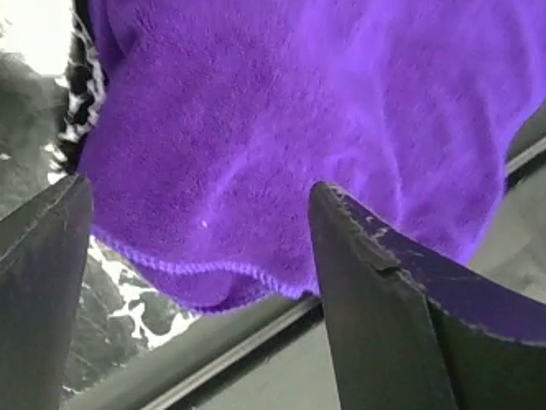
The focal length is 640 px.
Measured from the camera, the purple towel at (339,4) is twenty-seven centimetres away.
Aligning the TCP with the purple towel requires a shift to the right.
